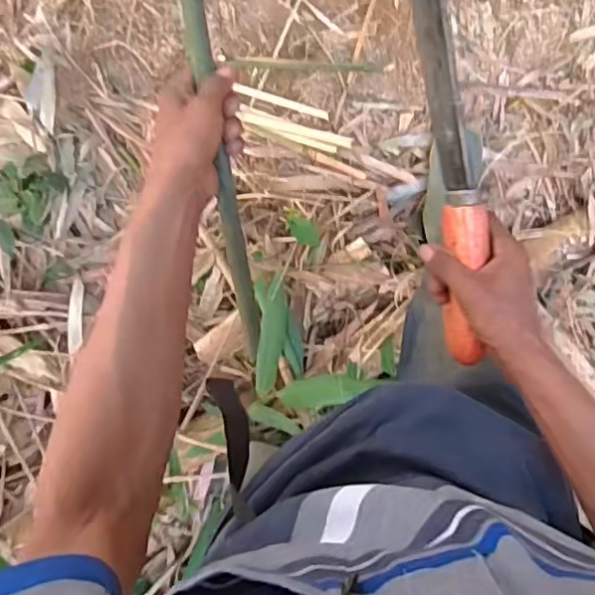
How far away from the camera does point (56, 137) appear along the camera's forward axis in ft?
3.764

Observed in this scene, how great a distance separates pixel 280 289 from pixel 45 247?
493mm

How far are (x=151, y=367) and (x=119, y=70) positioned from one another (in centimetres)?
98.9

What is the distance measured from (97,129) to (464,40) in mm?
767

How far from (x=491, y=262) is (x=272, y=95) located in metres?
0.819

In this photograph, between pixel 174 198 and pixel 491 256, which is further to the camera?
pixel 491 256

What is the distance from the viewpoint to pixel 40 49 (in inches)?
45.12

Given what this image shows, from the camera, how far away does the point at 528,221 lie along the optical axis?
1136 mm

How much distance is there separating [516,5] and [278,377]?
0.863 metres

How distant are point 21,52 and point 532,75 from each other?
1029mm

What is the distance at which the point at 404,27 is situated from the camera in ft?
3.559

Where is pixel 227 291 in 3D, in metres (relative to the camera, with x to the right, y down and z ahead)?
(-0.133, -0.019, 1.157)

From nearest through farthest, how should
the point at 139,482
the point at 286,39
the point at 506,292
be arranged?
the point at 139,482
the point at 506,292
the point at 286,39

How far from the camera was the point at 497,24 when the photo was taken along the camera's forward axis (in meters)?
1.077

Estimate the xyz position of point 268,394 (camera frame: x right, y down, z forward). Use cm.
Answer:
(-4.8, 16.5, 106.9)

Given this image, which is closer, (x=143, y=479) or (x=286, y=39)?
(x=143, y=479)

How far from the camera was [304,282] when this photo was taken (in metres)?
1.096

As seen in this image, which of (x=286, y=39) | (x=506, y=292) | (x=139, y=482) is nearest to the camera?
(x=139, y=482)

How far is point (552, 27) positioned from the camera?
108.8 cm

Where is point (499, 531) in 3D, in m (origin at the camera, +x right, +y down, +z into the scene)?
(0.088, 0.099, 0.259)

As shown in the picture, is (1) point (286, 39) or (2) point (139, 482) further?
(1) point (286, 39)

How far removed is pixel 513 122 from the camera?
1.122 metres

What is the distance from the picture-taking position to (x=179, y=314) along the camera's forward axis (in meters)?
0.415
